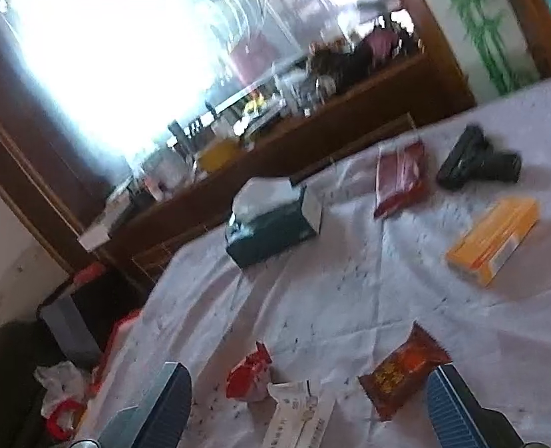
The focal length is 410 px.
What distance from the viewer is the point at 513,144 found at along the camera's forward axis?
0.475 metres

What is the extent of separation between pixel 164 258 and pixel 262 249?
2.284ft

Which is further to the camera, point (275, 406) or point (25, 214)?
point (25, 214)

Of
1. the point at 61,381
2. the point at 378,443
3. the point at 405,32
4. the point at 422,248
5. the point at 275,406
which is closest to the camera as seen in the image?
the point at 378,443

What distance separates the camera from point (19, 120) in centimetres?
123.7

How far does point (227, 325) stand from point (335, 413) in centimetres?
25.5

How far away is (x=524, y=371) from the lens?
9.55 inches

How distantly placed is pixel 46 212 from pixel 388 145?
1.303m

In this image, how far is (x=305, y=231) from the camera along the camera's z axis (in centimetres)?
59.7

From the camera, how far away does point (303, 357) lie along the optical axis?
0.411 m

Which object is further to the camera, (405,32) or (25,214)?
(25,214)

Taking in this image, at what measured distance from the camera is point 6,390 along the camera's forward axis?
42.74 inches

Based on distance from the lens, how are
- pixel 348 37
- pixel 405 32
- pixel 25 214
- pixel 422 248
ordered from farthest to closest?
pixel 25 214 > pixel 348 37 > pixel 405 32 > pixel 422 248

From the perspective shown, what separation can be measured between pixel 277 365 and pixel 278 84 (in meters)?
0.738

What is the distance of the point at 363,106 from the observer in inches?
32.95

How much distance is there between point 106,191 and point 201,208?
584 millimetres

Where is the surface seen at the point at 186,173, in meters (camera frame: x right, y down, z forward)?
(-0.250, -0.144, 1.130)

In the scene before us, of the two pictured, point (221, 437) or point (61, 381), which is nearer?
point (221, 437)

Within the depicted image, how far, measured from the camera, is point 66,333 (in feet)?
3.912

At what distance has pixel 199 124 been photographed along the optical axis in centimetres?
107.4

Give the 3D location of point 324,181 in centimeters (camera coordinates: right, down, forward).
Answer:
(8.5, -7.5, 71.6)

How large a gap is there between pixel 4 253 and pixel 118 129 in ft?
2.283

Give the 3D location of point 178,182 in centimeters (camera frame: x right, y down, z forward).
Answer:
(-27.4, -11.8, 112.7)
